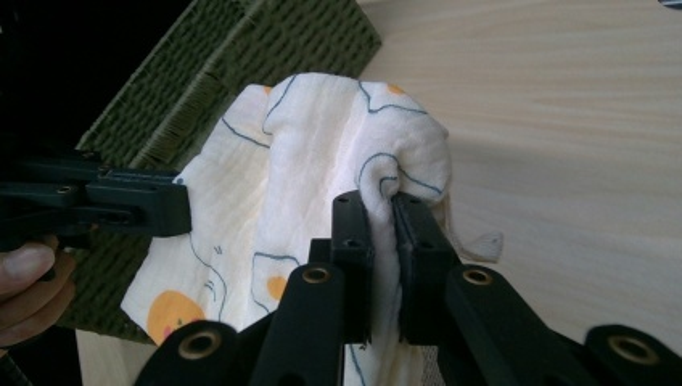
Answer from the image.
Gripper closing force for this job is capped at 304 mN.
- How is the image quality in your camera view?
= Slightly soft and grainy, with dark shadows at left
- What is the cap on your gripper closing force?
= My gripper closing force is capped at 304 mN.
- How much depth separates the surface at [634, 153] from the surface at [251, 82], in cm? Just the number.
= 12.4
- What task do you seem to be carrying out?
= I seem to be handling a piece of soft fabric with two grippers, perhaps to fold it or put it away.
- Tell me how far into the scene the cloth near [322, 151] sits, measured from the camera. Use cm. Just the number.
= 10.0
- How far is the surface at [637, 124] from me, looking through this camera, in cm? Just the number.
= 18.7
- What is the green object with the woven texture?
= It looks like a woven basket.
